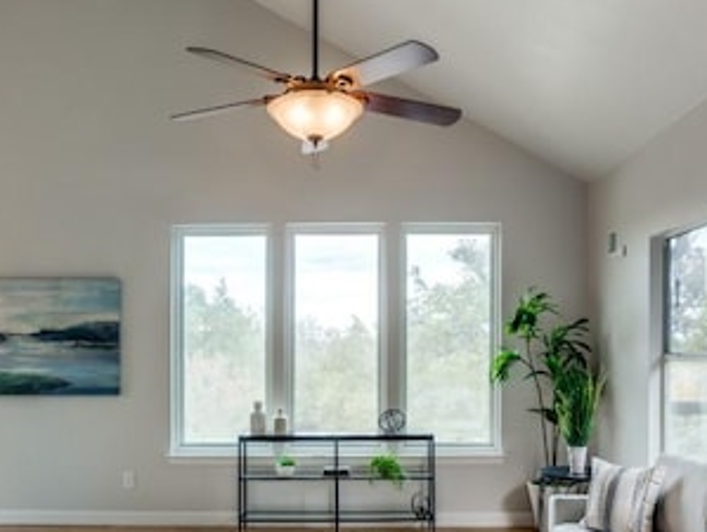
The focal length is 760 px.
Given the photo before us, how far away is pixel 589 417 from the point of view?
533 cm

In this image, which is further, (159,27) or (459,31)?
(159,27)

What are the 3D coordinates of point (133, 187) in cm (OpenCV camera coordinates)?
(-172, -58, 597)

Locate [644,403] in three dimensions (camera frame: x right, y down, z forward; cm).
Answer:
(188, 90, 485)

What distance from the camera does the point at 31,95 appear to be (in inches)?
237

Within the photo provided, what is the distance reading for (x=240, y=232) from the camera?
6.00 m

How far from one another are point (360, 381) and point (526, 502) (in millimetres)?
1599

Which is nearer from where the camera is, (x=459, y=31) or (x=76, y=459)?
(x=459, y=31)

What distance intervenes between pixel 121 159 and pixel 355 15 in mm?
2123

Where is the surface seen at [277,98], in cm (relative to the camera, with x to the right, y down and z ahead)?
(-29, -63, 298)

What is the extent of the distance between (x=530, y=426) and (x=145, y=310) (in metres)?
3.14

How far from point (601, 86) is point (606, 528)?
8.11 feet

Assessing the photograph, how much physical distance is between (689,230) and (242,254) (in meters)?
3.21

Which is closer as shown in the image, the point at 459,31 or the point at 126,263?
the point at 459,31

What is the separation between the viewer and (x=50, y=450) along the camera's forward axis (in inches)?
226

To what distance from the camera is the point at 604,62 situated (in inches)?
167

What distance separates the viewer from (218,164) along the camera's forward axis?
5.99 meters

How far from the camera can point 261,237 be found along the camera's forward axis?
6.01 metres

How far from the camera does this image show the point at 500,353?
221 inches

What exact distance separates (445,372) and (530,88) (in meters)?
2.20

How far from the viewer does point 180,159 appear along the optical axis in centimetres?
598
